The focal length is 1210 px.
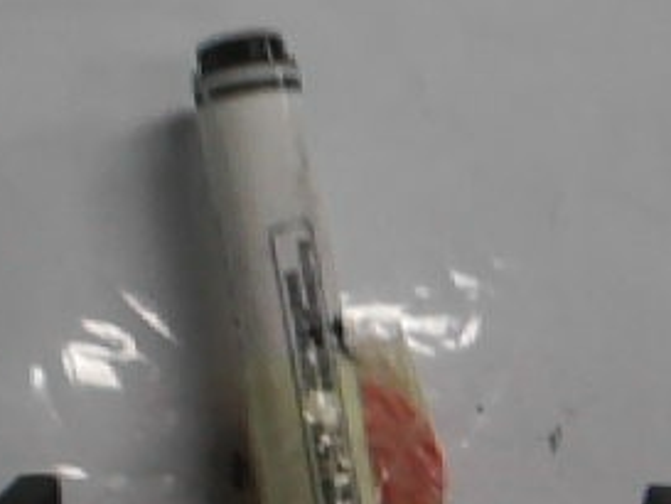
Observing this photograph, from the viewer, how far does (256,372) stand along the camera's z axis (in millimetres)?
170

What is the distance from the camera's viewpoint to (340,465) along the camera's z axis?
167 millimetres

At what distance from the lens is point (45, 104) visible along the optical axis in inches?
7.14

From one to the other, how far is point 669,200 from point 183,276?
8.5 cm

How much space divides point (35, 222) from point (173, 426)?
3.7 centimetres

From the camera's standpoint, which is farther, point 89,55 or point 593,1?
point 593,1

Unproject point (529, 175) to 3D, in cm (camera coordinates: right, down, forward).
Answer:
(3.3, -1.3, 20.2)

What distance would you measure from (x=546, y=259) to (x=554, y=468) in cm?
3.5

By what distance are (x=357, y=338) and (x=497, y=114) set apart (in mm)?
44

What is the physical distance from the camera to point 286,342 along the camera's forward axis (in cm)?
16.7

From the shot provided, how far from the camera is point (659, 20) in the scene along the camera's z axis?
210 millimetres

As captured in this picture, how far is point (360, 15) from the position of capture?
0.641ft

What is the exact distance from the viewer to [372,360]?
19.2 centimetres

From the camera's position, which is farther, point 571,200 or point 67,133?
point 571,200

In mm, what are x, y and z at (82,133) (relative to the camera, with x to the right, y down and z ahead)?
(-38, -18, 182)

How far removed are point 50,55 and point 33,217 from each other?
2.5 centimetres

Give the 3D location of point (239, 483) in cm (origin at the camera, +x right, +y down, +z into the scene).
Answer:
(-1.5, 3.5, 18.7)

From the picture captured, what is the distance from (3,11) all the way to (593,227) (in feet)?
0.33

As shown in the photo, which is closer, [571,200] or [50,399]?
[50,399]

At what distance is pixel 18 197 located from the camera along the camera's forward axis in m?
0.18

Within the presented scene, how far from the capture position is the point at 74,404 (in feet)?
0.59
